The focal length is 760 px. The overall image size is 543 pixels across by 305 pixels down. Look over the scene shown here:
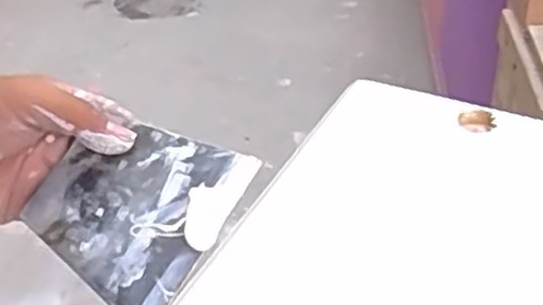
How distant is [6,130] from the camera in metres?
0.388

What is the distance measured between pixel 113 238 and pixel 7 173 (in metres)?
0.083

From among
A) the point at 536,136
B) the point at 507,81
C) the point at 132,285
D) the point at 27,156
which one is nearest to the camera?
the point at 132,285

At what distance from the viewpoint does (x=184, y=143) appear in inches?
16.69

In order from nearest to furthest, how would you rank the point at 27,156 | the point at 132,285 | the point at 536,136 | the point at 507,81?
the point at 132,285
the point at 27,156
the point at 536,136
the point at 507,81

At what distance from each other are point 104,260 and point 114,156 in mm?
60

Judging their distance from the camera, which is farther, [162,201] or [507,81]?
[507,81]

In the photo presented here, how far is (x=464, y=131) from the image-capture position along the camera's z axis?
2.053 feet

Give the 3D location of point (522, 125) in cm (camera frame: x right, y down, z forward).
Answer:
(19.7, -2.1, 61.3)

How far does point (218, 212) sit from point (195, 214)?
12 mm

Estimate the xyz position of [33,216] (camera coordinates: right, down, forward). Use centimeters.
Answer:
(-13.0, 3.5, 40.9)

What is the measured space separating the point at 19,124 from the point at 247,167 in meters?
0.122

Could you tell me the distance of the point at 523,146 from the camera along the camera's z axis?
0.616 meters

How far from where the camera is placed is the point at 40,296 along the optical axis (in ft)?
6.266

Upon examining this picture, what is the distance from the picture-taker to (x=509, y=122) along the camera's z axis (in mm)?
615

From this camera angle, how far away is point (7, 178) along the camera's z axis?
0.431m

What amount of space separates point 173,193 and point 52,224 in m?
0.067

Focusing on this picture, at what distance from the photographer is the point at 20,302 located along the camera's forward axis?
1898mm

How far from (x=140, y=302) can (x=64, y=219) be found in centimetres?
6.4

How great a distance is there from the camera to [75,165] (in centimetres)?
42.1

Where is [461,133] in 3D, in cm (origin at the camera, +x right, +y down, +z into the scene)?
(15.3, -1.5, 62.7)

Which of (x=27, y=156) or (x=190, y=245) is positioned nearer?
(x=190, y=245)

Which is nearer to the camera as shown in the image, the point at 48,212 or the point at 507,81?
the point at 48,212
